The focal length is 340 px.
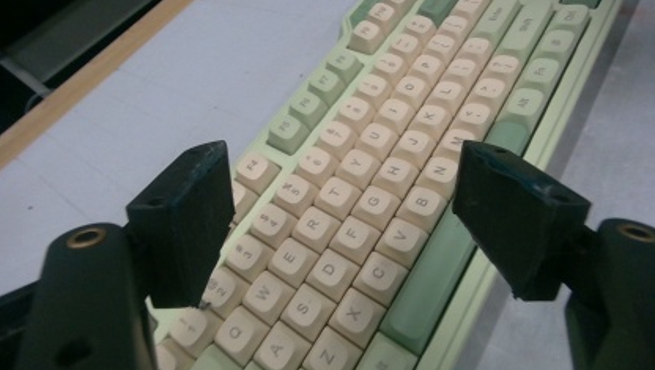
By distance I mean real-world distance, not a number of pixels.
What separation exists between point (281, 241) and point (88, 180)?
0.639 ft

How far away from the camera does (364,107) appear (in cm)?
18.6

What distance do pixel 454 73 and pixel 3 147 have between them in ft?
1.412

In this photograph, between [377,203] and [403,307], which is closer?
[403,307]

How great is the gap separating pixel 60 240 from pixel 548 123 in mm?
197

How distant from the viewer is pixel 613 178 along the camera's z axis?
168 millimetres

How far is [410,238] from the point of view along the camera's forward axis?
146mm

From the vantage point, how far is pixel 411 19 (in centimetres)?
21.4

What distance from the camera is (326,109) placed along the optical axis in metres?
0.197

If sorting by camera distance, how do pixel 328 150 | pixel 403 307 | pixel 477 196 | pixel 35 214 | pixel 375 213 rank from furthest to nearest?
pixel 35 214
pixel 328 150
pixel 375 213
pixel 403 307
pixel 477 196

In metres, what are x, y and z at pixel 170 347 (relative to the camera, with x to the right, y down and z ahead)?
(-0.065, 0.068, 0.141)

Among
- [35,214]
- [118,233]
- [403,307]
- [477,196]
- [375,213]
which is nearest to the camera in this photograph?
[118,233]

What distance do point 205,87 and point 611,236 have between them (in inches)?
11.36

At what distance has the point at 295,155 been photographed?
0.615 ft

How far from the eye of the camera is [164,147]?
261mm

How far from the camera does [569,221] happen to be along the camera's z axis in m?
0.073

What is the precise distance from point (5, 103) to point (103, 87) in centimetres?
135.6

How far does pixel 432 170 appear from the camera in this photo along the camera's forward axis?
0.529ft

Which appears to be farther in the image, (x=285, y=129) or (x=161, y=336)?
(x=285, y=129)

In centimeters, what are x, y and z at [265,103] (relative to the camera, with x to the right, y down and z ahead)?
(-4.7, -6.2, 26.1)

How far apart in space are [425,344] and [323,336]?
0.040m

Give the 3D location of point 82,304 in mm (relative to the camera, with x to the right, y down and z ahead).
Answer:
(-40, 20, 55)

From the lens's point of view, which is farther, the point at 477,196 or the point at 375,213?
the point at 375,213
